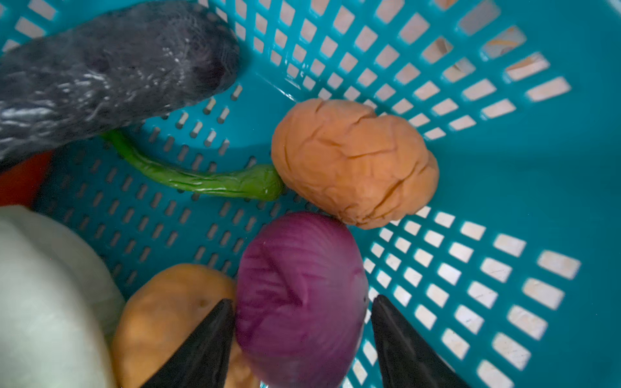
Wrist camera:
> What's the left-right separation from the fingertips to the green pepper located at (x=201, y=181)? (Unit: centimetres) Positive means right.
-5.3
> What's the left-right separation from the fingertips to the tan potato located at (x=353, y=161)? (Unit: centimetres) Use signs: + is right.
2.2
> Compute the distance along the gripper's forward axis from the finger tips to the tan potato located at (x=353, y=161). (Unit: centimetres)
2.0
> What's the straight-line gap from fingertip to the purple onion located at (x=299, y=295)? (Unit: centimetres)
2.0
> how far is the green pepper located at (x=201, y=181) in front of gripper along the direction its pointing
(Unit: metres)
0.046
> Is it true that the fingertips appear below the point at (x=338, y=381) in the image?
no
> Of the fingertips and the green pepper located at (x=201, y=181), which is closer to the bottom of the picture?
the fingertips
